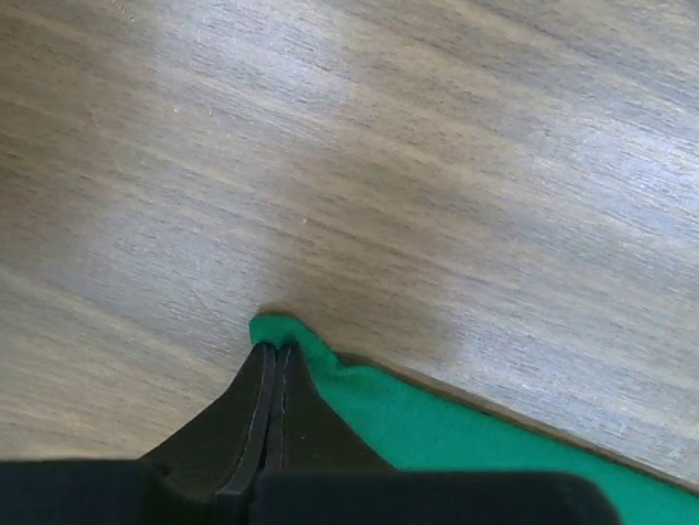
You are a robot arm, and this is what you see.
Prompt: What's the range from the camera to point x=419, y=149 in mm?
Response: 133 mm

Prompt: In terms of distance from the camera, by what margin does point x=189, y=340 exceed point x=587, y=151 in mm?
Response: 21 mm

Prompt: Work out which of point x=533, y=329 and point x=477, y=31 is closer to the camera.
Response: point x=477, y=31

